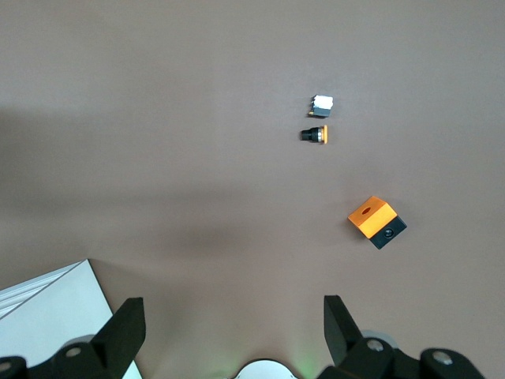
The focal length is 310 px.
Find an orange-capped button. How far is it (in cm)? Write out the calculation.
Pixel: (316, 134)
Edges: (300, 134), (327, 134)
Size in the image = 327 - 300 = 27 px
Physical size ~ 5.3 cm
Distance = focal length * physical size / size in the image = 310 * 5.3 / 27 = 60.9 cm
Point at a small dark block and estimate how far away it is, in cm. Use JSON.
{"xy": [323, 103], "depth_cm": 59.3}
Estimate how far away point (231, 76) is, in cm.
61.6
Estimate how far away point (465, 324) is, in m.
0.698
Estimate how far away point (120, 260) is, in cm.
68.6
